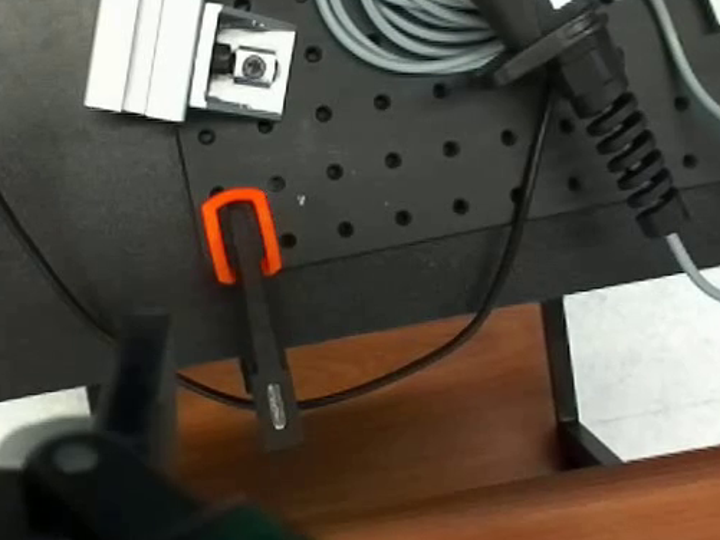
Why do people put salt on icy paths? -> To melt the ice
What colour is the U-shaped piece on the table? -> The U-shaped piece is orange.
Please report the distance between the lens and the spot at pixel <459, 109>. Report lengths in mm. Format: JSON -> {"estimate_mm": 488}
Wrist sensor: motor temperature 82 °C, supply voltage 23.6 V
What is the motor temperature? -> The motor temperature is 82 °C.
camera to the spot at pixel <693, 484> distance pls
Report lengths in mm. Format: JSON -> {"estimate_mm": 472}
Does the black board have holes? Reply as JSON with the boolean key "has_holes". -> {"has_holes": true}
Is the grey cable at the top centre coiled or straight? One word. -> Coiled
